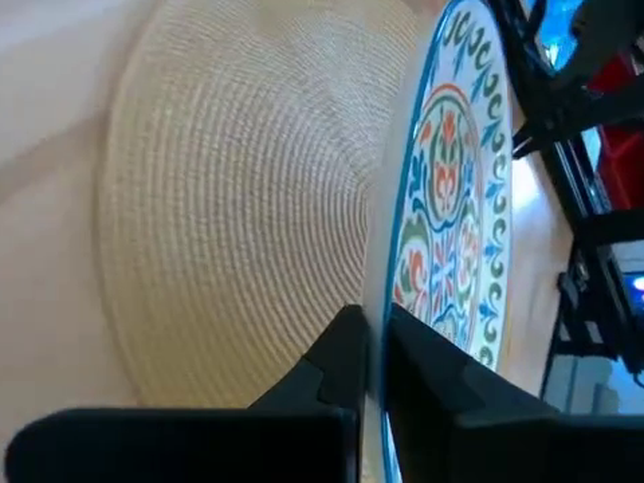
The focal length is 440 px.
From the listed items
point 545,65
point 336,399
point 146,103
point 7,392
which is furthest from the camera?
point 545,65

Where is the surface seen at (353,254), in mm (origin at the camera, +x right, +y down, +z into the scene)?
(20, 8, 274)

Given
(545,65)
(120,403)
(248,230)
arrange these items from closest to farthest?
(120,403), (248,230), (545,65)

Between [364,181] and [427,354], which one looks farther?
[364,181]

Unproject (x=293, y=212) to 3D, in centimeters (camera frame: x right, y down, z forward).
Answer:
(-1.6, -1.6, 24.2)

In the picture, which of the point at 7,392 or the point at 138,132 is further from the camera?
the point at 138,132

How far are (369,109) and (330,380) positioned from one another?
0.891 feet

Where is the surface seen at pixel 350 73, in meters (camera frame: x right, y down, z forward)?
(0.020, -0.115, 0.299)

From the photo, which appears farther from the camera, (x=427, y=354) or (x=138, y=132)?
(x=138, y=132)

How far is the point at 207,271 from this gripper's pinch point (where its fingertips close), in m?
0.11

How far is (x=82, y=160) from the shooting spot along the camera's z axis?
0.539ft

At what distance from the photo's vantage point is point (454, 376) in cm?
6.7

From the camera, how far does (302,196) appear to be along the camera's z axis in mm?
249

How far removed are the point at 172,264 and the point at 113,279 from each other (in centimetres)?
2.5

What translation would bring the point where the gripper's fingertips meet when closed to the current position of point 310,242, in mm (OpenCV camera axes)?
(-16, -20, 139)

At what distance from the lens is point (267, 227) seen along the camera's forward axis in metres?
0.23

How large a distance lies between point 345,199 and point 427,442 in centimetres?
22.2

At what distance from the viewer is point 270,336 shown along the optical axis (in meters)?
0.22

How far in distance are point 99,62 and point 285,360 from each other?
15.8cm

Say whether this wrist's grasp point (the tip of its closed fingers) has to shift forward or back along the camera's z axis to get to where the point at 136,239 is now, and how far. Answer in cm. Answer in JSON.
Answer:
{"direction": "forward", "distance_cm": 6.6}

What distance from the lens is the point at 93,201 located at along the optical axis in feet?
0.54

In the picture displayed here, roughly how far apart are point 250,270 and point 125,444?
181 mm

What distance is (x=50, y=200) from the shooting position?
0.15 metres

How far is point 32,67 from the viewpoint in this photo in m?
0.15

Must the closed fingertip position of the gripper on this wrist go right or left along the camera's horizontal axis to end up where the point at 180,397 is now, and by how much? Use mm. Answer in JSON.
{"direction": "left", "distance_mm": 68}

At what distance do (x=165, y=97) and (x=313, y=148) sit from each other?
0.306ft

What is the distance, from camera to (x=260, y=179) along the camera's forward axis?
0.749 feet
